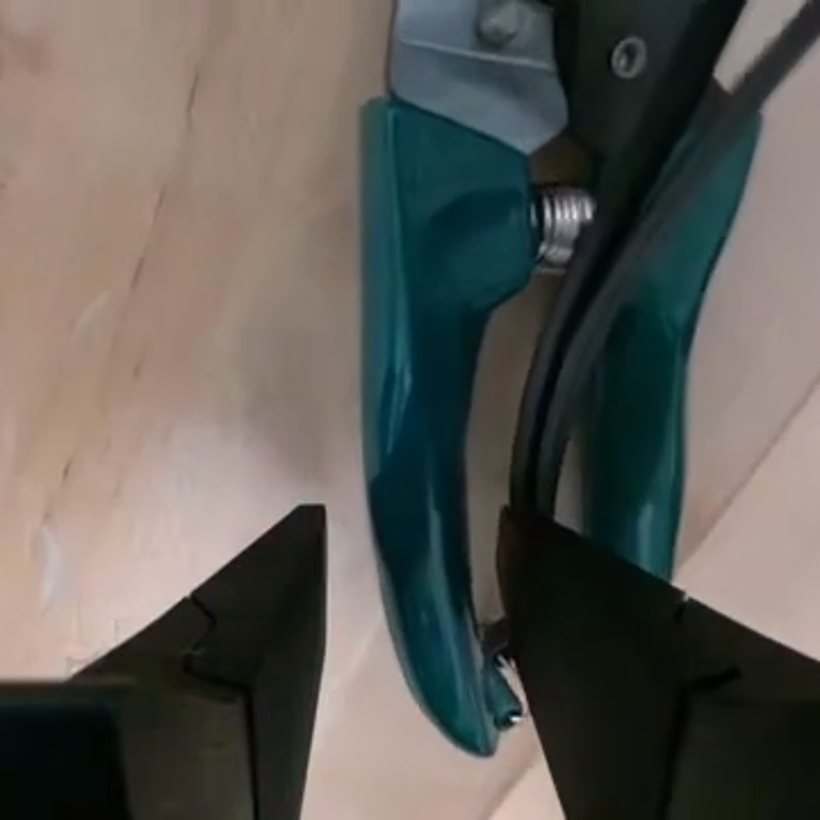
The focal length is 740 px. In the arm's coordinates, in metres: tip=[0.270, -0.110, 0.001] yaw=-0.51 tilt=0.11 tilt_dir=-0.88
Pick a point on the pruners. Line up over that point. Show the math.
Pruners: at (431, 274)
Where the gripper would land: (418, 545)
Gap right in the image: about 0.000 m
Gap up in the image: about 0.041 m
Image right, in the arm's axes = (cos(yaw), sin(yaw)) = (cos(-0.51), sin(-0.51)) = (0.873, -0.488)
Image up, in the arm's axes = (-sin(yaw), cos(yaw)) = (0.488, 0.873)
Move = gap right * image right + gap up * image up = 0.000 * (0.873, -0.488) + 0.041 * (0.488, 0.873) = (0.020, 0.036) m
Goal = tip + move = (0.270, -0.110) + (0.020, 0.036) = (0.290, -0.074) m
Length of the move = sqrt(0.020^2 + 0.036^2) = 0.041 m
Already lined up (within 0.02 m)? 0.041 >= 0.02, so no
